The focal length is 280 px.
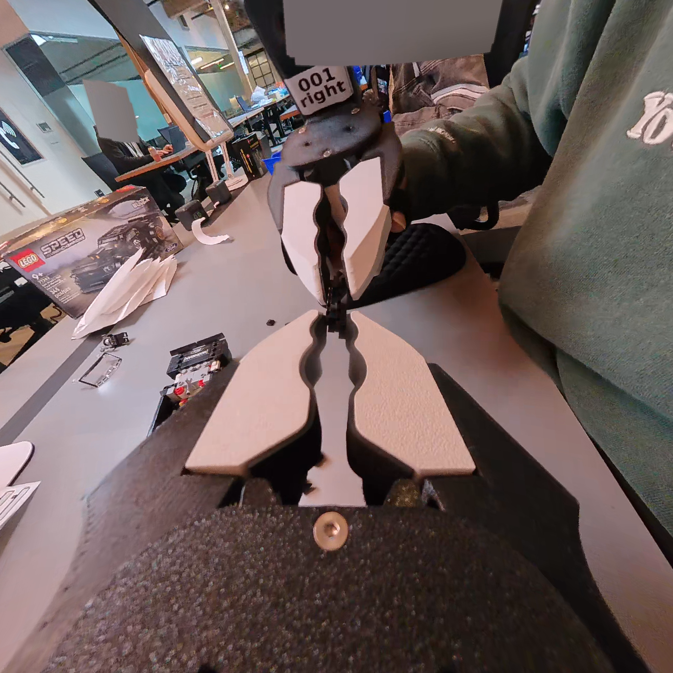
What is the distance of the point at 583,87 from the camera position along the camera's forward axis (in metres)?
0.156

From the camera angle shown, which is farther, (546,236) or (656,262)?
(546,236)

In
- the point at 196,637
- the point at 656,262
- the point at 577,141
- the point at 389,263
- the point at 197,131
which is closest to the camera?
the point at 196,637

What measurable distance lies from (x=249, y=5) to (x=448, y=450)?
21.5 cm

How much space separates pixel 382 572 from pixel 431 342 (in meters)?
0.232

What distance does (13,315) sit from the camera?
5.640ft

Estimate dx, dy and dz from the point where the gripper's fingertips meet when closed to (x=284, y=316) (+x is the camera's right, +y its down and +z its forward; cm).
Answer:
(-6.4, -1.6, 21.3)

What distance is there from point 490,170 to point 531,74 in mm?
73

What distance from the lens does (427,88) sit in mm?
794

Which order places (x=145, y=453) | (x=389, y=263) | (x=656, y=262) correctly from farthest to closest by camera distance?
(x=389, y=263) → (x=656, y=262) → (x=145, y=453)

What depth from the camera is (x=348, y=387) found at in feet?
0.820

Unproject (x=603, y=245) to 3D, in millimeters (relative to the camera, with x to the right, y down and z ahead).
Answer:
(127, -43, 134)

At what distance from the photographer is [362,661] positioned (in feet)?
0.120

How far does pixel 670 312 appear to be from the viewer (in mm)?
112

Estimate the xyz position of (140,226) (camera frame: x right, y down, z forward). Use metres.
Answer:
(-0.409, -0.231, 0.591)

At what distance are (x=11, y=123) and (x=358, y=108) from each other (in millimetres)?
6541

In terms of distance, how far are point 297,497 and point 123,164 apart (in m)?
3.943

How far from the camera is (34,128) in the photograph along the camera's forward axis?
4.182 metres

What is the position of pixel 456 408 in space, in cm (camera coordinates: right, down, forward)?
(3.3, 2.0, 7.8)

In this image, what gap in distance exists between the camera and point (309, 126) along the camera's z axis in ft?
0.675

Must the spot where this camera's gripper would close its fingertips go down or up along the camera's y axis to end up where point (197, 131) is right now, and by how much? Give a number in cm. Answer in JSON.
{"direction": "up", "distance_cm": 68.6}

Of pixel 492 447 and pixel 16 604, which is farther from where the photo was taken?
pixel 16 604

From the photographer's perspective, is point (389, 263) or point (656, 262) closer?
point (656, 262)

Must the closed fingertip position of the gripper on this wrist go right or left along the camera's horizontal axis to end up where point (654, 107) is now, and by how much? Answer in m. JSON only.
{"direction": "right", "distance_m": 0.130}

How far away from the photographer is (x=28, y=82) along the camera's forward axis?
4161 mm

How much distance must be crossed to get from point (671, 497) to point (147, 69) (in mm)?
1334

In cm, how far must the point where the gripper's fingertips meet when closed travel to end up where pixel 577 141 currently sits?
16.9
